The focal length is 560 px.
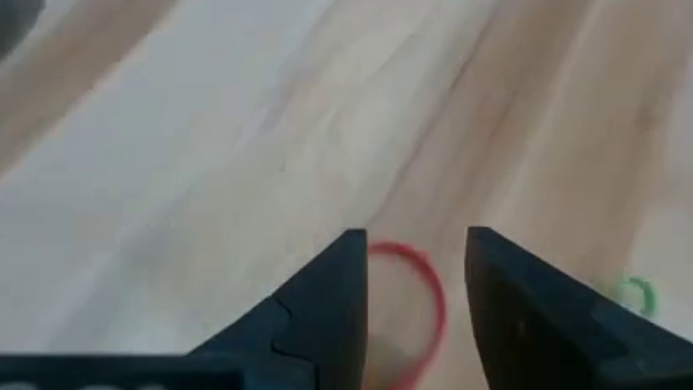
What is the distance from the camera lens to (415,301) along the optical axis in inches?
6.40

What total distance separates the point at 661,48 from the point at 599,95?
4.2cm

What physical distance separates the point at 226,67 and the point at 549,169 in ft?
0.376

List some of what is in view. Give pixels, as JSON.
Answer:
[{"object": "red band", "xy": [406, 332]}]

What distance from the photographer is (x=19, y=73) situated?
0.177 meters

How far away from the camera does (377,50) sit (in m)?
0.198

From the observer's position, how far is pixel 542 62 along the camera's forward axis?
0.205m

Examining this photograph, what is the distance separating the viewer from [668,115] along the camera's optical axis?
0.663 ft

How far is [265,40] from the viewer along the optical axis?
19.4 cm

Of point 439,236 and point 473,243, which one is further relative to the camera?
point 439,236

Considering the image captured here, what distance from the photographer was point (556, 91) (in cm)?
20.0

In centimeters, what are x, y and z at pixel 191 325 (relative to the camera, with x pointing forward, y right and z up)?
(15.3, -4.1, -3.5)

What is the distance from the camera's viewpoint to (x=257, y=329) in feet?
0.223

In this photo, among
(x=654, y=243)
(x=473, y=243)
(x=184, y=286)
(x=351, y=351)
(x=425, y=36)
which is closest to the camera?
(x=351, y=351)

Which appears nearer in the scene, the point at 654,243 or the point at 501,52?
the point at 654,243

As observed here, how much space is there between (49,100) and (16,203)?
3.5 centimetres

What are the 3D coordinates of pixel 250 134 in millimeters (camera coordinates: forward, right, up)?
(178, -30, 19)

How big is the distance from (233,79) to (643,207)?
14.5 centimetres
